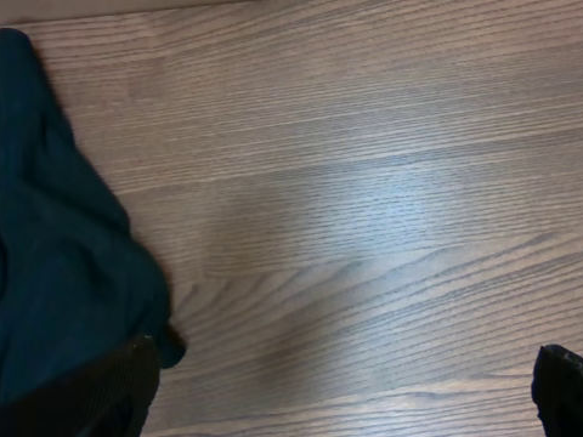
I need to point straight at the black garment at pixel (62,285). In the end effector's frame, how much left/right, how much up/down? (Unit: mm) 230 mm to the left and 114 mm down
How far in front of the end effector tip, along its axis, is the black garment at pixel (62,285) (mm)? 187 mm
